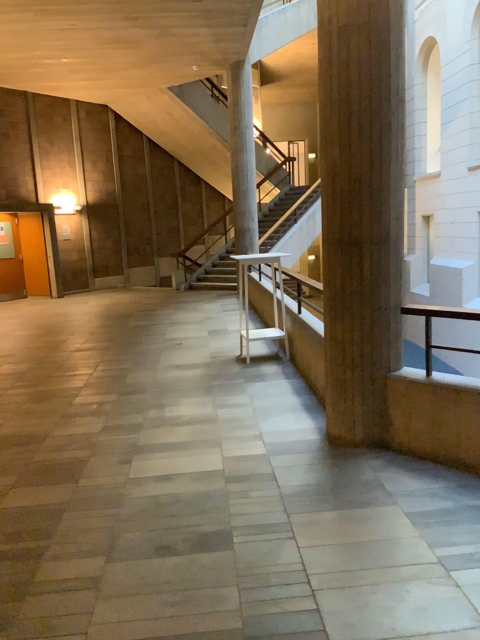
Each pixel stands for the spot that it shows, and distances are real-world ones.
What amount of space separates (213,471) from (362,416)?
1.05 m

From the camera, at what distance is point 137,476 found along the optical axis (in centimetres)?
334

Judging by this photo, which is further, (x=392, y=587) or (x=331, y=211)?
(x=331, y=211)

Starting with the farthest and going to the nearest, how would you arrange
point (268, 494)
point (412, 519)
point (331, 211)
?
point (331, 211) > point (268, 494) > point (412, 519)

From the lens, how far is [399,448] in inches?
139

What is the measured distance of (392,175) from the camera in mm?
3327

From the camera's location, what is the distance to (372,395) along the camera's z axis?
141 inches

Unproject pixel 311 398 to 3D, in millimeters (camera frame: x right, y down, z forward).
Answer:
(617, 674, 4643)

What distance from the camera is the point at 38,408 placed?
470cm

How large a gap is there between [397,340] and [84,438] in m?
2.36

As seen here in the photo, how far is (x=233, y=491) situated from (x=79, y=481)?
3.20 ft

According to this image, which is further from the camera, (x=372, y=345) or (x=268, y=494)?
(x=372, y=345)

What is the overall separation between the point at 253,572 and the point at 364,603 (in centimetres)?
49

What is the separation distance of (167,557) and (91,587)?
1.16ft

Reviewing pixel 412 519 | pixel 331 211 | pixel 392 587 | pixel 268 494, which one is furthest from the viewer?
pixel 331 211

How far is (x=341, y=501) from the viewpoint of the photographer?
2940 millimetres

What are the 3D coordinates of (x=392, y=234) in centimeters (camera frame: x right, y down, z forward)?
(97, -55, 343)

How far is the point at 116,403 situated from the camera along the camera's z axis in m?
4.72

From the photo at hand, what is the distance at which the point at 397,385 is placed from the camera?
354 cm

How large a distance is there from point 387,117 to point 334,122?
0.32 meters

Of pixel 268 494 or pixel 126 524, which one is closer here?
pixel 126 524

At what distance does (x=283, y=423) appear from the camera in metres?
4.13

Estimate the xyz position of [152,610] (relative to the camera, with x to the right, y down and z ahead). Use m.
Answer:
(-0.35, 1.17, 2.18)
